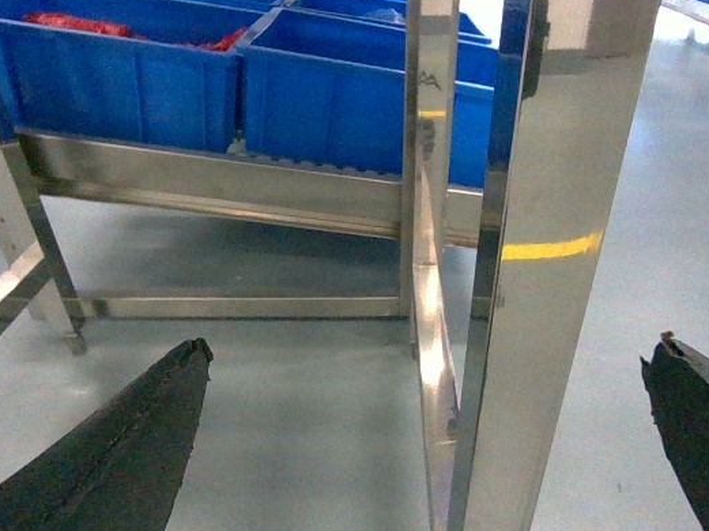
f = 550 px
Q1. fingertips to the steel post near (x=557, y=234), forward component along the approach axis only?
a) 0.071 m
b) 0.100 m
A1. b

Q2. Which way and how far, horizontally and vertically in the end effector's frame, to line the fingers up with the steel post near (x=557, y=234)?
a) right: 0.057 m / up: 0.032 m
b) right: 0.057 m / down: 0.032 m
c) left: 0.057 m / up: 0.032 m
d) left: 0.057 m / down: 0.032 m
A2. b

